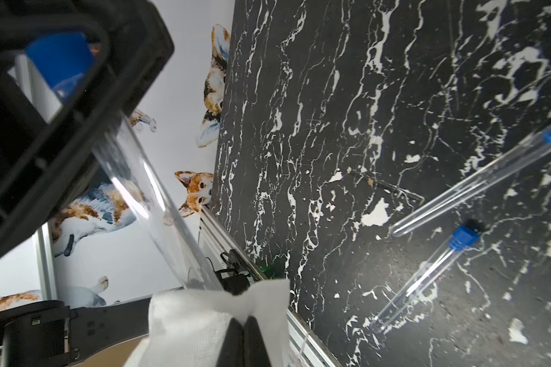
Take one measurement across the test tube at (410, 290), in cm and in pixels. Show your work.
Real size: about 16.9 cm
Endpoints: (371, 330), (477, 224)
Size in the image = sqrt((477 - 371)^2 + (330 - 224)^2) = 150 px
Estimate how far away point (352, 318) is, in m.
0.338
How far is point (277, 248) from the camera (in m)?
0.470
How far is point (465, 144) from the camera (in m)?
0.228
